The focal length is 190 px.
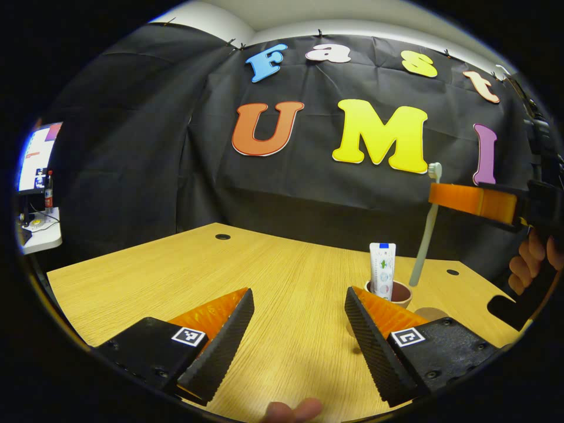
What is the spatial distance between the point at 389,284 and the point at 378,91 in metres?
0.73

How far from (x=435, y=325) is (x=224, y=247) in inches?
21.27

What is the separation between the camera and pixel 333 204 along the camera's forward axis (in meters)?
0.61

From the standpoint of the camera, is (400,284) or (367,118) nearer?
(400,284)

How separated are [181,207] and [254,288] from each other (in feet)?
1.91

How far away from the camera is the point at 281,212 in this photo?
662mm

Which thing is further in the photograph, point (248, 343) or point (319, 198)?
point (319, 198)

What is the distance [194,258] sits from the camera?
0.42 metres

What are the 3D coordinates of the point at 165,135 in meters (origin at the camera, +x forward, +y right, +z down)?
(0.594, -0.481, -0.346)

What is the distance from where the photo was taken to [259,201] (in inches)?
26.66

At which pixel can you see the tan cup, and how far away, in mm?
(400,294), 214 mm

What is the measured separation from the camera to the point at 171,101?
548 millimetres

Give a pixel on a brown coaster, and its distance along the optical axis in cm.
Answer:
(428, 312), 22.5 cm

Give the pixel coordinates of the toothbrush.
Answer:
(425,234)

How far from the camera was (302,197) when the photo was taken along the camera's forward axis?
63.5 cm

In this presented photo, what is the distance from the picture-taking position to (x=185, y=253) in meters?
0.44

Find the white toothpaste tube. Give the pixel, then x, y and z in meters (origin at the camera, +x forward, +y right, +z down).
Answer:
(382,269), at (0.224, 0.138, 0.093)

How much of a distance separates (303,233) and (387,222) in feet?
0.98

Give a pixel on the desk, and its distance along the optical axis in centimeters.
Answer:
(176, 275), 33.0 centimeters

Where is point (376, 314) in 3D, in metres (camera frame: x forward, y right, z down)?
(0.091, 0.058, 0.074)

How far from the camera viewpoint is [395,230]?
557 mm
